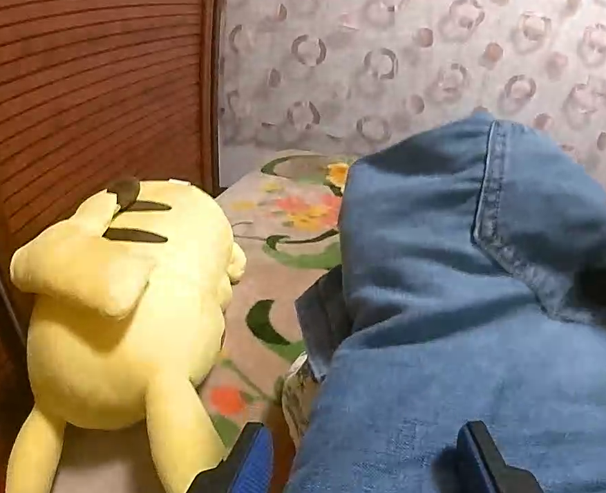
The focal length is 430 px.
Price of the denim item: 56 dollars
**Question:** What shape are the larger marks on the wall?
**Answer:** The larger marks on the wall are ring-shaped.

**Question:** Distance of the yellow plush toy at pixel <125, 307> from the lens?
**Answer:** Measured from the camera, the yellow plush toy at pixel <125, 307> is 0.373 metres away.

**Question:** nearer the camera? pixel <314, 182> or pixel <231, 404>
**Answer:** Comparing how far pixel <314, 182> and pixel <231, 404> are from the camera, the nearer is pixel <231, 404>.

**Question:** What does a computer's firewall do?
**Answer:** A firewall monitors network traffic and blocks connections that aren't allowed.

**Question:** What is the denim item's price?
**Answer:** The denim item's price is 56 dollars.

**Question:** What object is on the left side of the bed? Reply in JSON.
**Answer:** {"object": "plush toy"}

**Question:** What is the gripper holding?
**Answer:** Nothing is clearly held

